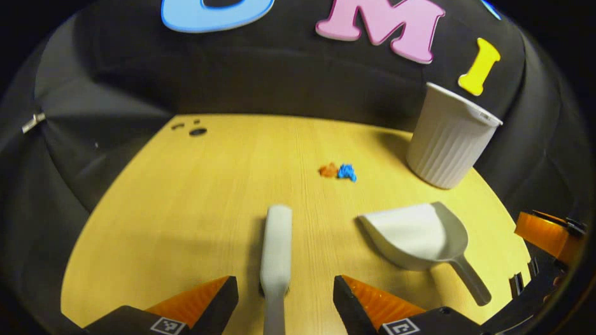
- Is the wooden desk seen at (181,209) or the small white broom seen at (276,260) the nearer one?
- The small white broom is the nearer one.
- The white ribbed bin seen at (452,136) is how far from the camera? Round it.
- The white ribbed bin seen at (452,136) sits about 14 in away.
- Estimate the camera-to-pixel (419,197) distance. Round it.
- Somewhere near 16 in.
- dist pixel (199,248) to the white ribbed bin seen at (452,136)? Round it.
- About 21 in, straight-line.
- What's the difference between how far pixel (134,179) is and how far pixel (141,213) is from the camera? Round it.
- Roughly 3 in farther from the camera.
